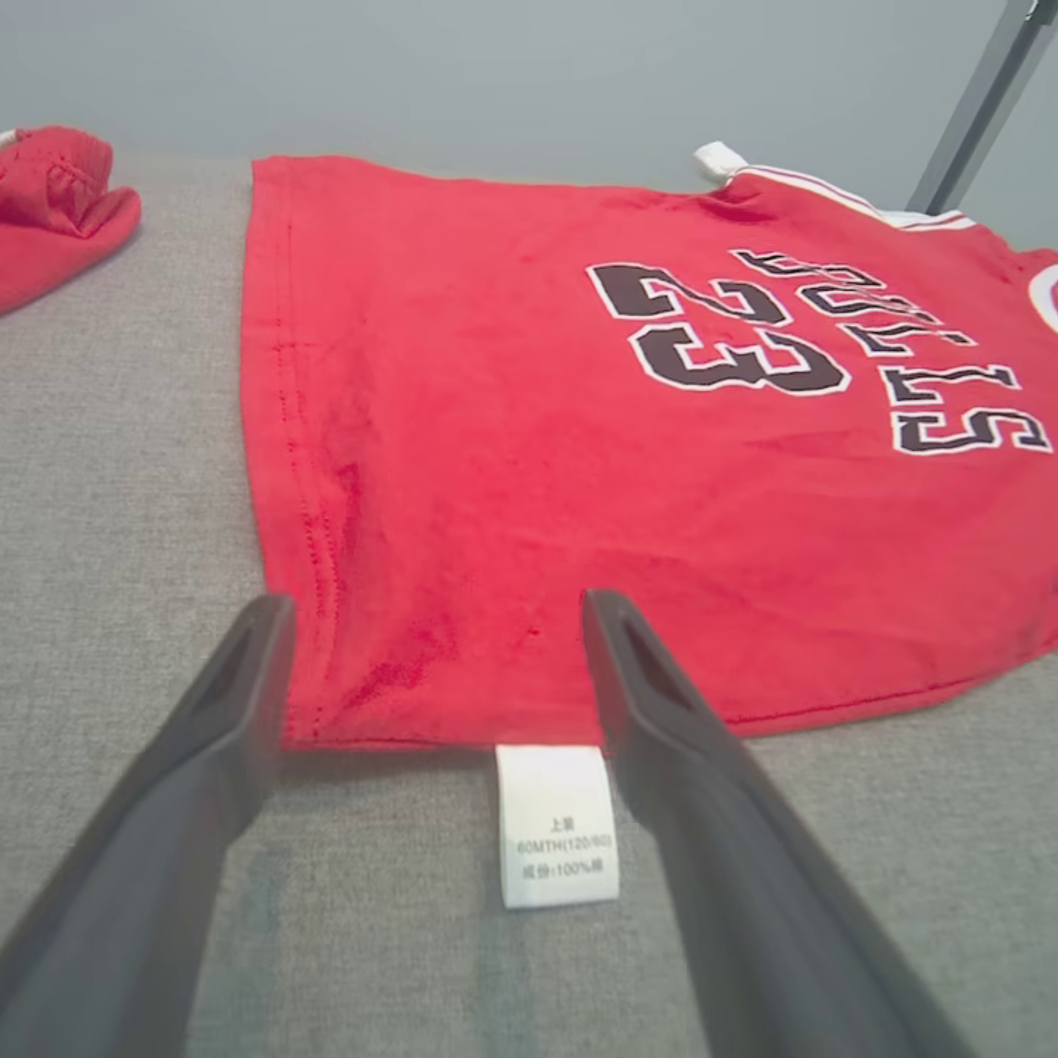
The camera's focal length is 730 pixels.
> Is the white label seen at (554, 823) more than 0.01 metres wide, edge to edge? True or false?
true
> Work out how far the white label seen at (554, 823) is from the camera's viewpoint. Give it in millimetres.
153 millimetres
